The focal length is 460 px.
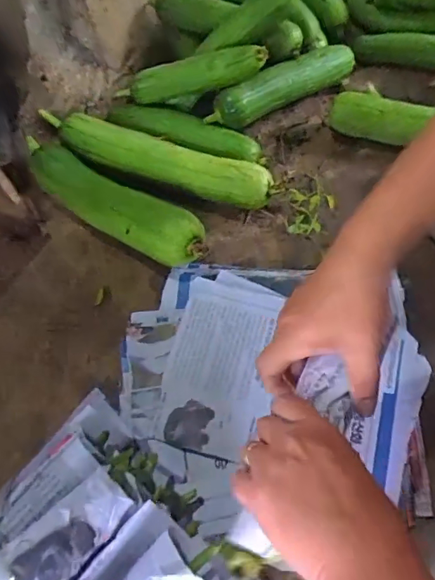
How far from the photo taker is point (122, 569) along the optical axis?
339 millimetres

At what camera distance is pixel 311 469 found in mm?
276

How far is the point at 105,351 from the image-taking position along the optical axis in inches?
23.02

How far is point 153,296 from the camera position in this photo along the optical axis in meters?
0.62

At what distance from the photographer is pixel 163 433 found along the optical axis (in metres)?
0.51

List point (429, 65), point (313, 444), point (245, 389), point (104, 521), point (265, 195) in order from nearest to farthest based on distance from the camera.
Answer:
point (313, 444) < point (104, 521) < point (245, 389) < point (265, 195) < point (429, 65)

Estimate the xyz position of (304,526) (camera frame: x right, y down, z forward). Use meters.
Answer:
(0.049, 0.133, 0.260)

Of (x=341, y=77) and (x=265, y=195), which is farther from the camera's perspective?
(x=341, y=77)

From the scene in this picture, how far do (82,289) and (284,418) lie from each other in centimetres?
38.1

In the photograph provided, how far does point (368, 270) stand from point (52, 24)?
0.66m

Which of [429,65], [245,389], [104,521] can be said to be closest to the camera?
[104,521]

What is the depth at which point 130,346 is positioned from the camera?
545mm

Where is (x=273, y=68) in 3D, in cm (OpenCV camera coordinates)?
(8.0, -31.3, 65.6)

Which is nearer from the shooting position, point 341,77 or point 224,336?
point 224,336

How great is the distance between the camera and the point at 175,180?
640 millimetres

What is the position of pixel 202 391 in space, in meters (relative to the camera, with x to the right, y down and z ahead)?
(-0.017, 0.114, 0.519)

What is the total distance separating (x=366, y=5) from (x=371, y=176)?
0.35 m

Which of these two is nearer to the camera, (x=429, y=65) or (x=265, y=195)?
(x=265, y=195)

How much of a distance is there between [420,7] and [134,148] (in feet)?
1.67

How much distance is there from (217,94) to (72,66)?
24.7 centimetres

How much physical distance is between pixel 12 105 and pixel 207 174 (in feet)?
1.58

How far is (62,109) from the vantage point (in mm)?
764

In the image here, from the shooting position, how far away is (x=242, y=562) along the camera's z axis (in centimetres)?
28.8
